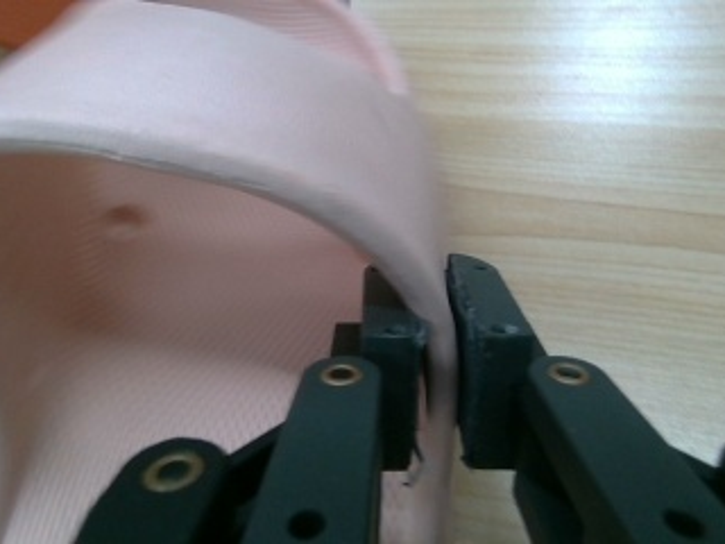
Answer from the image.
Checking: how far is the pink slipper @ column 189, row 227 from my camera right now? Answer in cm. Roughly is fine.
17
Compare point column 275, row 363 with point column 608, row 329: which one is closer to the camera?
point column 608, row 329
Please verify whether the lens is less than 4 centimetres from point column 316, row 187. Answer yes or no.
no
